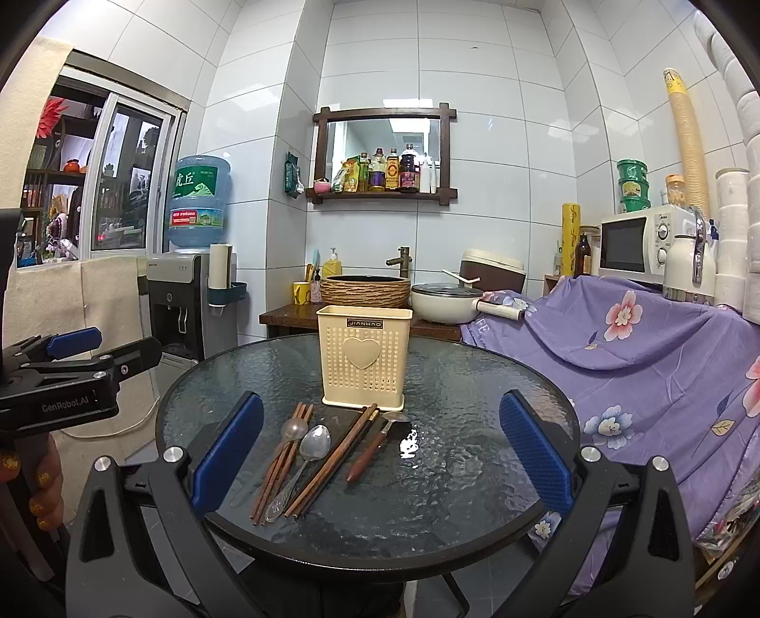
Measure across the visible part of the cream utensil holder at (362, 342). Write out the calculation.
Real span: about 13.2 cm
Opposite edges: (320, 355), (405, 360)
Apparent span = sqrt((405 - 320)^2 + (360 - 355)^2) = 85 px
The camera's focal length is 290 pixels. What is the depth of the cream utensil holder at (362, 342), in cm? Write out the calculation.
Depth = focal length * real span / apparent span = 290 * 13.2 / 85 = 45.0 cm
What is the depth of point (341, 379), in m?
0.454
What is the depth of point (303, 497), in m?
0.246
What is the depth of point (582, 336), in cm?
78.8
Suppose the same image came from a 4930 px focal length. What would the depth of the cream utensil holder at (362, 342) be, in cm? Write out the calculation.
Depth = focal length * real span / apparent span = 4930 * 13.2 / 85 = 765.6 cm
